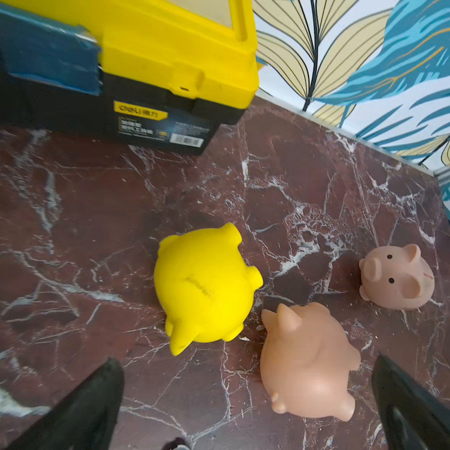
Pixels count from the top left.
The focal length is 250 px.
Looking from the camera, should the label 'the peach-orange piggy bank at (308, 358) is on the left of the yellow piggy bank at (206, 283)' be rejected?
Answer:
yes
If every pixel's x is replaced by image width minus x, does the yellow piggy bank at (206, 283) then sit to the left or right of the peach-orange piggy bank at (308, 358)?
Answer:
right
